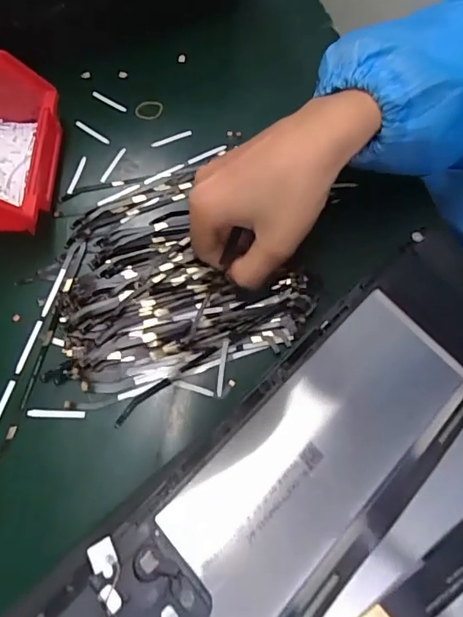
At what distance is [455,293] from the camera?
0.226m

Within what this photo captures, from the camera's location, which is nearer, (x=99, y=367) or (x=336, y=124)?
(x=336, y=124)

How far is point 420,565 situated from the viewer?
20.1cm

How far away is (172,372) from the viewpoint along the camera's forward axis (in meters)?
0.306

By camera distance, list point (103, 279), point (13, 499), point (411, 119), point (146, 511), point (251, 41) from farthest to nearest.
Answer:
point (251, 41), point (103, 279), point (13, 499), point (411, 119), point (146, 511)

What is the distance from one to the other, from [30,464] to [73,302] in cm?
9.1

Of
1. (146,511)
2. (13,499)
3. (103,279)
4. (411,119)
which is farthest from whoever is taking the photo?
(103,279)

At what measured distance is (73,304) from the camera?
31.2 cm

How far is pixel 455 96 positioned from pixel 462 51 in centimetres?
3.7

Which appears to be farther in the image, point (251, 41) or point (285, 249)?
point (251, 41)

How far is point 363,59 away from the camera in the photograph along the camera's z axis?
0.845 ft

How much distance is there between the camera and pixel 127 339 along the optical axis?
0.305 m

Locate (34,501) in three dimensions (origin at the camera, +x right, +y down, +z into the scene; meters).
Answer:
(-0.106, 0.098, 0.288)

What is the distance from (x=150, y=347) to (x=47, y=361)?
62 millimetres

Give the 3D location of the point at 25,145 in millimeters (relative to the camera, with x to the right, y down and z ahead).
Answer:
(-151, -119, 335)

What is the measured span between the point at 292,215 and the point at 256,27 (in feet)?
0.793

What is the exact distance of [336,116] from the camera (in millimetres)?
257

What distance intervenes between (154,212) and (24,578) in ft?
0.696

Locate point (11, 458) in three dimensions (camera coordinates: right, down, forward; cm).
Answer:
(-12.2, 7.9, 29.3)

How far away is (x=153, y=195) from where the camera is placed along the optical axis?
33.6 centimetres

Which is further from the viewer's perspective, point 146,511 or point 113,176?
point 113,176

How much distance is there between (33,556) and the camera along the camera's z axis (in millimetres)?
280

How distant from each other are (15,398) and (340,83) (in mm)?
266
